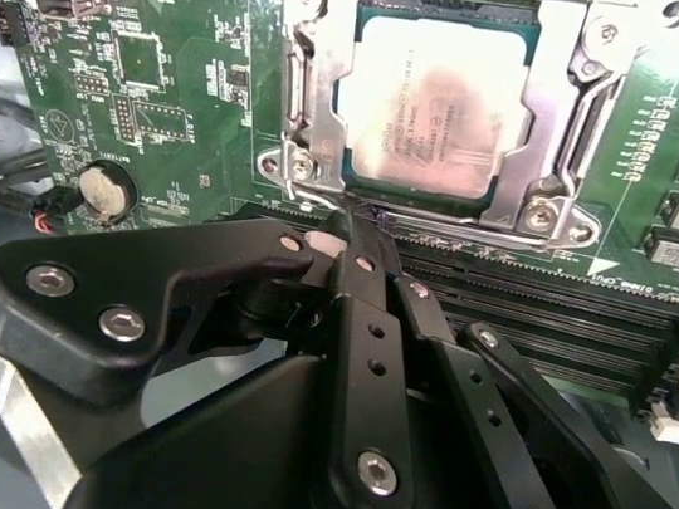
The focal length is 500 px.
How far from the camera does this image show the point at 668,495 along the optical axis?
14.8cm

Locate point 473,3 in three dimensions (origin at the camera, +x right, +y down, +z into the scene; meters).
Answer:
(0.030, -0.057, 0.114)

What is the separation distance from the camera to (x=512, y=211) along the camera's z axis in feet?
0.448

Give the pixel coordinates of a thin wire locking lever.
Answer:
(470, 231)

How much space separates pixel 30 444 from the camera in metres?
0.065

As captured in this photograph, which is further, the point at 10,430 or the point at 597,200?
the point at 597,200

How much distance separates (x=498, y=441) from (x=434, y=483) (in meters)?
0.013

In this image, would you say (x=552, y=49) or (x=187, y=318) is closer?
(x=187, y=318)

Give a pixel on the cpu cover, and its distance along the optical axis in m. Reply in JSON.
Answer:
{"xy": [318, 91], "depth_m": 0.134}

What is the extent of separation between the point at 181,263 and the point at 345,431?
0.041 metres

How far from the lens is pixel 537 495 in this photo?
72mm

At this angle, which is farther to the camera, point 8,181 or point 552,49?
point 8,181

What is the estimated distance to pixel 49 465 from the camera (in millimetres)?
62

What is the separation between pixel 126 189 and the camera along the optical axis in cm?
17.9

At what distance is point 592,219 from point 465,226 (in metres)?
0.034

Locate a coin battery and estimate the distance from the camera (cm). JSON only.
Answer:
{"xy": [106, 187], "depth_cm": 17.9}

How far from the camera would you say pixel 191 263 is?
88 mm

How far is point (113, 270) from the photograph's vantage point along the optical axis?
0.252ft

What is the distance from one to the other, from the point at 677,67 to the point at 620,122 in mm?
15

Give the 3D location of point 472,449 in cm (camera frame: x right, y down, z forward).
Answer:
(2.0, 3.0, 7.7)
